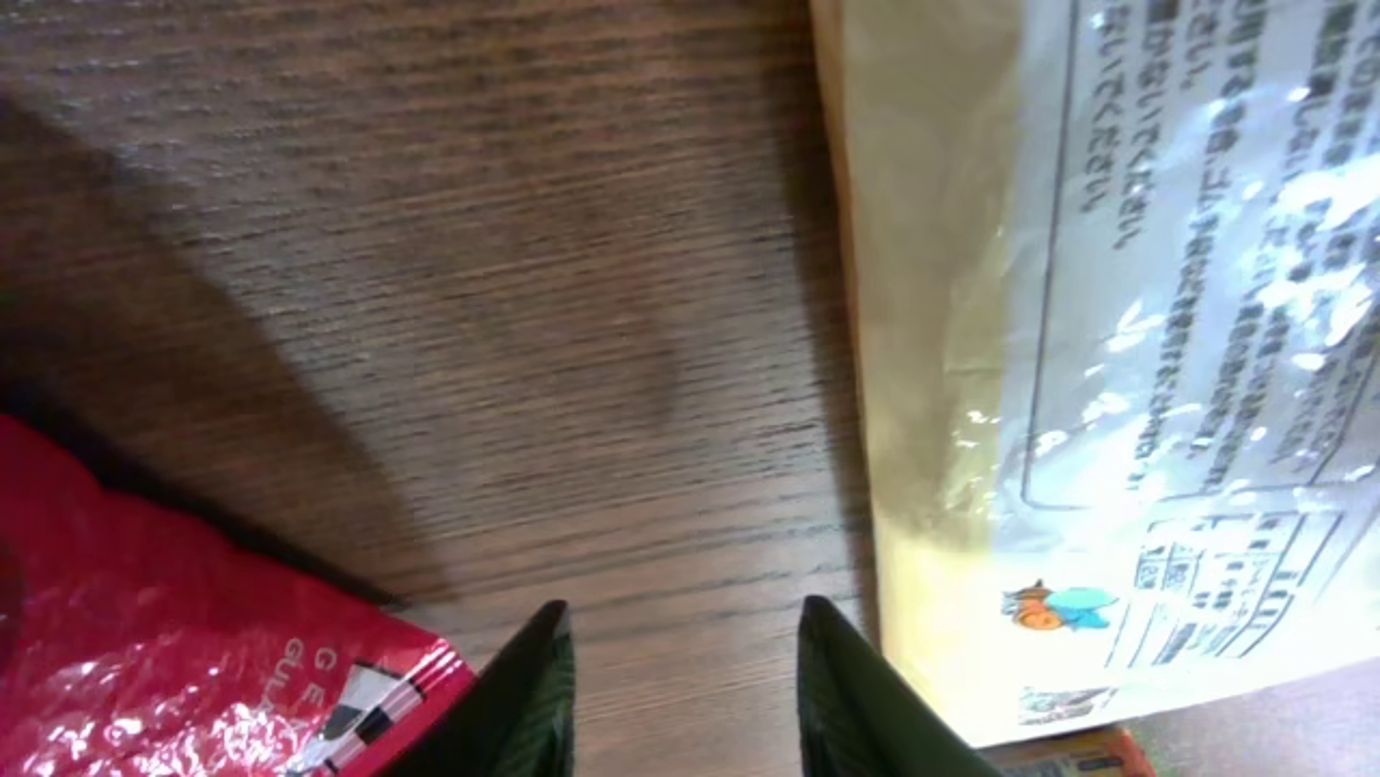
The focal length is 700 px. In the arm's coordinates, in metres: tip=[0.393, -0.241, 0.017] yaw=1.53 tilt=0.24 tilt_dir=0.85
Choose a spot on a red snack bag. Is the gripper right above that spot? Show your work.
Red snack bag: pixel (199, 665)
Spot straight below the gripper: (658, 510)
Gap right in the image ≈ -0.061 m
Gap up in the image ≈ 0.005 m, after correcting for the viewing angle (in raw pixels, the point is below the landing spot)
Image right, in the arm's axes = (cos(yaw), sin(yaw)) = (cos(1.53), sin(1.53)) = (0.041, 0.999)
Image up, in the arm's axes = (-sin(yaw), cos(yaw)) = (-0.999, 0.041)
Move = gap right · image right + gap up · image up = -0.061 · (0.041, 0.999) + 0.005 · (-0.999, 0.041) = (-0.007, -0.061) m
New position = tip + move = (0.393, -0.241) + (-0.007, -0.061) = (0.386, -0.302) m
Distance to move = √((-0.007)² + (-0.061)²) = 0.061 m
Lined up (within 0.02 m)? 0.061 ≥ 0.02, so no
